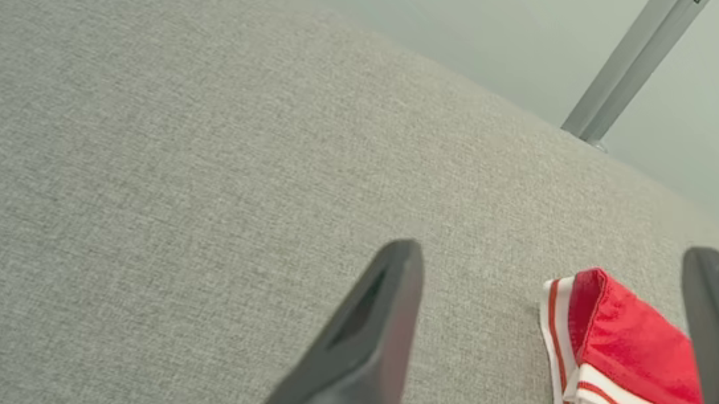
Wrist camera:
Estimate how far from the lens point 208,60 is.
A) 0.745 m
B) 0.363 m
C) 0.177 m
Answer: B
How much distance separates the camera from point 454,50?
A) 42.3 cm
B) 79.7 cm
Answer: B
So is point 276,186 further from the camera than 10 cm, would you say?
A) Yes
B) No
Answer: A
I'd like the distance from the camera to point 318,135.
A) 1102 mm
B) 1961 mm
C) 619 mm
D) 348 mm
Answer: D
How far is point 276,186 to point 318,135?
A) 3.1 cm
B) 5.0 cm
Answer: B
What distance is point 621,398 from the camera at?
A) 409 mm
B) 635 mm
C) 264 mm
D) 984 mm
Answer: C
